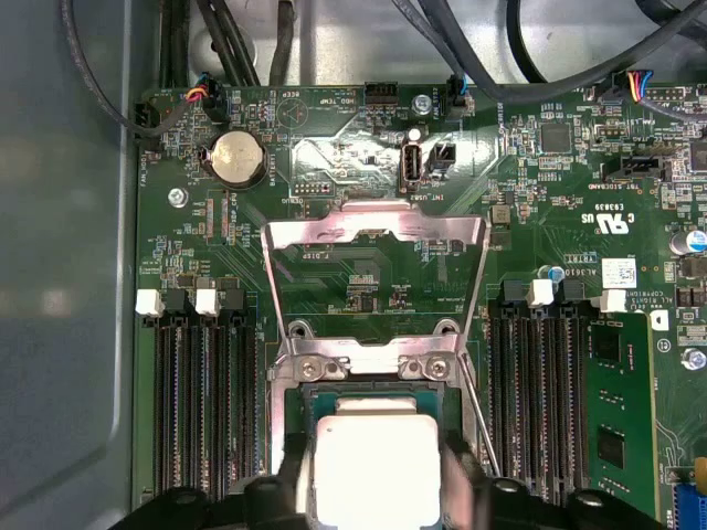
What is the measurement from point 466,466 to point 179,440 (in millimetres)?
103

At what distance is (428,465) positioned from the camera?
14.8 centimetres

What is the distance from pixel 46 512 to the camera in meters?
0.121

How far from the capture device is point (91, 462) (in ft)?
0.464

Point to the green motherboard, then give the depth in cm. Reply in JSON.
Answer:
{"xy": [333, 166], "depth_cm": 16.9}

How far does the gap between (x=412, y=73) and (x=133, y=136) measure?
11.6cm

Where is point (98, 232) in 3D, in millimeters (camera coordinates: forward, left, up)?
(148, 86, 13)

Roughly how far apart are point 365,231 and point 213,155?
6.4cm

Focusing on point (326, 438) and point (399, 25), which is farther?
point (399, 25)

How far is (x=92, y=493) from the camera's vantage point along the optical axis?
142 millimetres

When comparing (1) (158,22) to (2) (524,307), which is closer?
(2) (524,307)

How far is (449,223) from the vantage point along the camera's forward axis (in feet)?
0.548

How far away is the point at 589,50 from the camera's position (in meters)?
0.185

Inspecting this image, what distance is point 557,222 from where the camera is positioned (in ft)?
0.548

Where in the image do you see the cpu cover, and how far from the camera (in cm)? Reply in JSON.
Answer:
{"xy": [376, 226], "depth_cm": 16.6}

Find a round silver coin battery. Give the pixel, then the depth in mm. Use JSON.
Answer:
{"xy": [238, 158], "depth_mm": 163}

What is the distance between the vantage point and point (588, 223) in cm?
16.7

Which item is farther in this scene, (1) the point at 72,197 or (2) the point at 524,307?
(2) the point at 524,307

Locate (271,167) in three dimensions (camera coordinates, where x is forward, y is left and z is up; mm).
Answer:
(169, 31, 39)

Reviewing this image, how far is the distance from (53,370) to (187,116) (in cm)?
10.2
